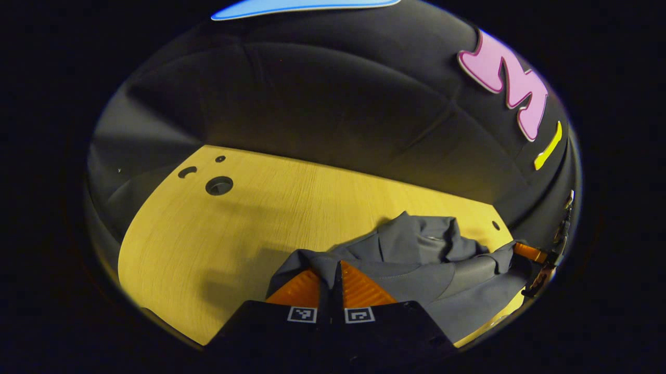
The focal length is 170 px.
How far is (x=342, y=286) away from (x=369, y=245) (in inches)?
6.35

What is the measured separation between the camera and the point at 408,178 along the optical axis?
39.1 cm

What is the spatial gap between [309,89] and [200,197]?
287 millimetres

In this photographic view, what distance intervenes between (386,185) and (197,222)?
0.40 metres

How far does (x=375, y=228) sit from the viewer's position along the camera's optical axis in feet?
0.93

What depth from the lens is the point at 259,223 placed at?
23.8 centimetres

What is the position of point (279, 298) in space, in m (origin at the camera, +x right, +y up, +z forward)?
(-0.031, -0.072, 0.075)

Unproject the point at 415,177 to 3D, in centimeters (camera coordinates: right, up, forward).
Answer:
(21.1, 3.9, 38.1)

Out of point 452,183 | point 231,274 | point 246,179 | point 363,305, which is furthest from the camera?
point 452,183

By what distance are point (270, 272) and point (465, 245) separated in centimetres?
38.8

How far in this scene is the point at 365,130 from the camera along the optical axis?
284 mm

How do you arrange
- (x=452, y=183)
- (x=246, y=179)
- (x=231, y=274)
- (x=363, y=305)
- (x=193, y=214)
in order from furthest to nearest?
(x=452, y=183), (x=246, y=179), (x=193, y=214), (x=231, y=274), (x=363, y=305)

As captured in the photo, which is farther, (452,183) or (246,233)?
(452,183)

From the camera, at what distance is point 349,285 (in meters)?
0.10

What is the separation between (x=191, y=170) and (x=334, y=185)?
1.080ft

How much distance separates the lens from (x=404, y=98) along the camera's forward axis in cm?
21.0

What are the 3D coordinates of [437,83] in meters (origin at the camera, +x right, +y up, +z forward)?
(0.163, 0.189, 0.164)

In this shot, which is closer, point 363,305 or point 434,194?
point 363,305

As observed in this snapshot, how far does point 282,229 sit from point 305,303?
0.18 meters

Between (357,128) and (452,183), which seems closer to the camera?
(357,128)

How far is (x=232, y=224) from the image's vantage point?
8.79 inches

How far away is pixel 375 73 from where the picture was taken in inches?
7.02

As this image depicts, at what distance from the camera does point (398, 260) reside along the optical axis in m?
0.23
